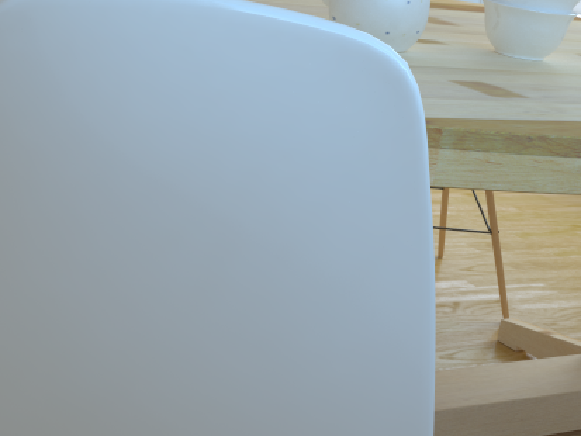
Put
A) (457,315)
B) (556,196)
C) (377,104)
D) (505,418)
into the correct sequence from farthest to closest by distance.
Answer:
(556,196)
(457,315)
(505,418)
(377,104)

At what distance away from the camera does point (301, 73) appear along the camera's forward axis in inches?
28.3

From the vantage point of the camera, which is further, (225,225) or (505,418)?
(505,418)

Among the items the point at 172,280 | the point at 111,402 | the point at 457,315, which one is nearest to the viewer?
the point at 172,280

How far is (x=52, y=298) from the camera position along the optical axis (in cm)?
79

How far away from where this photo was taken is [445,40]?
203cm

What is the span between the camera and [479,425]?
7.45ft

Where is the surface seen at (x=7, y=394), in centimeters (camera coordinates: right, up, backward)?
(-19, -12, -84)

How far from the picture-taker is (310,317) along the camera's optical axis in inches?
31.9

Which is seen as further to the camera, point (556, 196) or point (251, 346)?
point (556, 196)

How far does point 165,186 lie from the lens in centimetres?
75

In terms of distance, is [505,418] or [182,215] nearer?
[182,215]

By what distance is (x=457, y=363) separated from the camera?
8.79 feet

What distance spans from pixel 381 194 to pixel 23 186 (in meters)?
0.22

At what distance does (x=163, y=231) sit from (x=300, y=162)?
94 mm

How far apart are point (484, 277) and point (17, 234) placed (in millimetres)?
2587

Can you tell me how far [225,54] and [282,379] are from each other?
24 centimetres

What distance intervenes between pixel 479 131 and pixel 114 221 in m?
0.68

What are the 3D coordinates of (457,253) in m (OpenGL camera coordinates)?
(0.45, -0.09, -3.43)

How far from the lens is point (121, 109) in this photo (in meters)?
0.72

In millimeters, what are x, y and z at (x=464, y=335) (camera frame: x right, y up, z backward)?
(387, -258, -2845)

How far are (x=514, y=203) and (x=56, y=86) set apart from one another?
3455 mm

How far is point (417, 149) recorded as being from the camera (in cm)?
76
